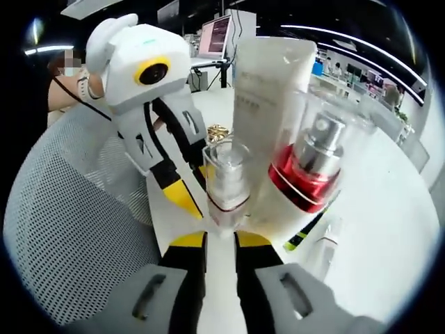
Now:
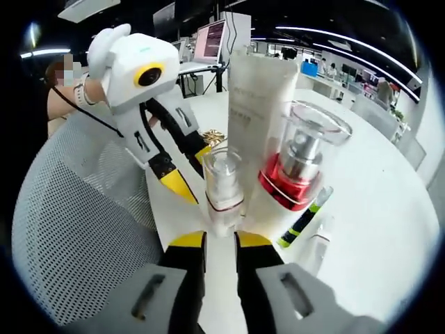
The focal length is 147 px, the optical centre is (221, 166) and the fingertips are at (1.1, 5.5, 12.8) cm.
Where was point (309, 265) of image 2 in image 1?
[315, 270]
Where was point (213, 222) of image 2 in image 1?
[216, 223]
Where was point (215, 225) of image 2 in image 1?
[218, 226]
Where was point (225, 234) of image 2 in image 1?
[228, 235]
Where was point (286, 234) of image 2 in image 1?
[294, 236]
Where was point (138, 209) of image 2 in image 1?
[139, 206]
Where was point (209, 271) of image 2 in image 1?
[210, 271]
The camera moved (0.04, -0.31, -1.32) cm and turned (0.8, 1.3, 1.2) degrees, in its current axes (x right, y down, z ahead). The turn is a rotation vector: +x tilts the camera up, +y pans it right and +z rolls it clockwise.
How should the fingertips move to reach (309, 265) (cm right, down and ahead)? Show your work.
Match in image 1: (315, 270)
Lens distortion: too large to triangulate
Depth ~ 11.3 cm
Right of the camera ~ 9.8 cm
Down from the camera ~ 11.0 cm
From the fingertips = (right, down, depth) - fingertips = (9.8, 11.0, 11.3) - (1.1, 5.5, 12.8) = (8.7, 5.5, -1.5) cm
If I closed now, would that point be between the fingertips? no
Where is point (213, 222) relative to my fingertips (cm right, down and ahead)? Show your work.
Match in image 1: (216, 223)
Lens distortion: small
Corrected for the turn = (216, 223) rotated by (-0.8, -1.3, -1.2) degrees = (214, 226)
Disparity in y = 226 - 222 = 4 px, too small to triangulate
Depth ~ 14.1 cm
Right of the camera ~ -0.7 cm
Down from the camera ~ 5.6 cm
From the fingertips = (right, down, depth) - fingertips = (-0.7, 5.6, 14.1) - (1.1, 5.5, 12.8) = (-1.8, 0.1, 1.3) cm
If I closed now, would that point be between the fingertips? maybe
